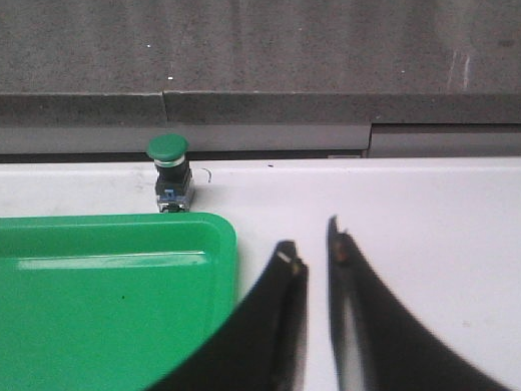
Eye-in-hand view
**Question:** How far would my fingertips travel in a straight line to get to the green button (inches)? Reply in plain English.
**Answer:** The gap between the jaw tips and the green button is about 15.1 in.

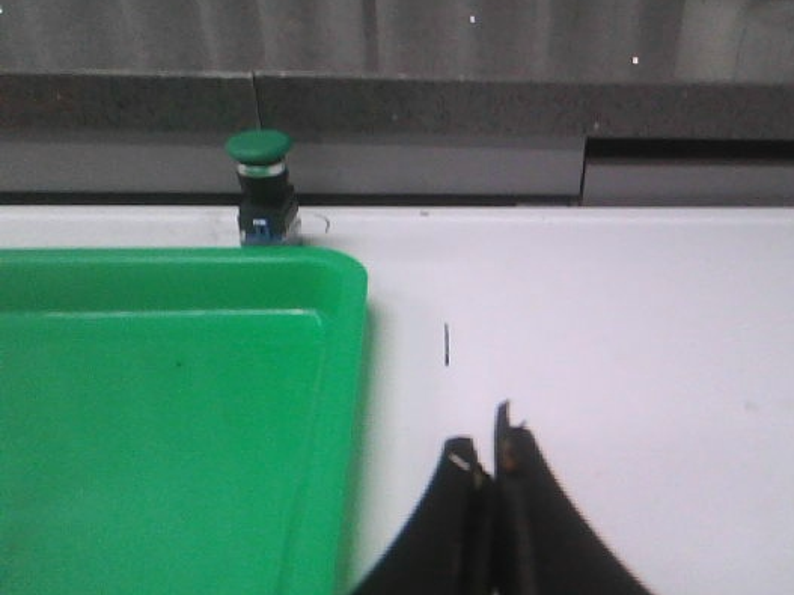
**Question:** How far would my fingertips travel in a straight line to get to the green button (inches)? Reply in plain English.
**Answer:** The gap between the jaw tips and the green button is about 14.4 in.

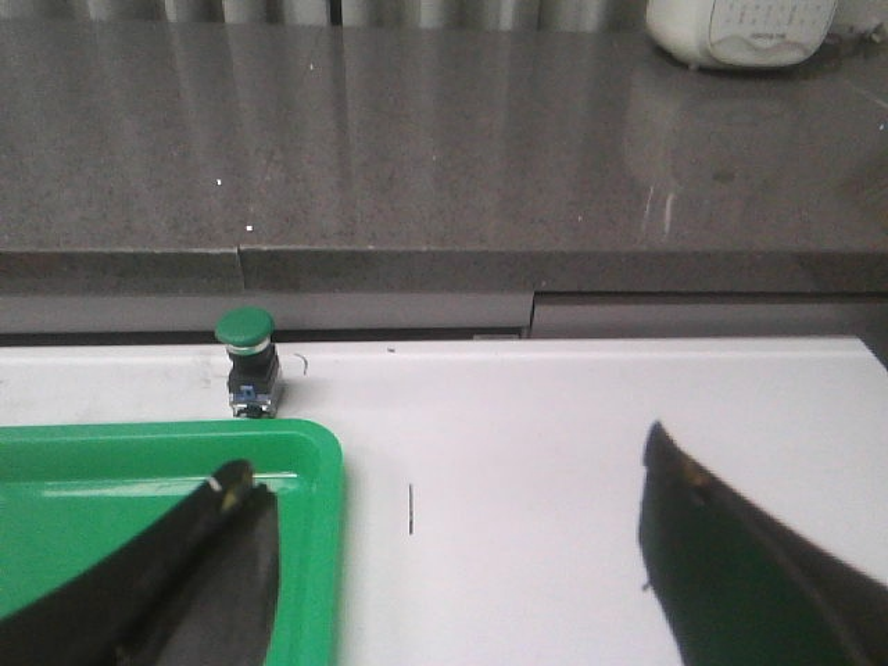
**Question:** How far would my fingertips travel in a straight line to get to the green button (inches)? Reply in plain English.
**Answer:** The gap between the jaw tips and the green button is about 14.6 in.

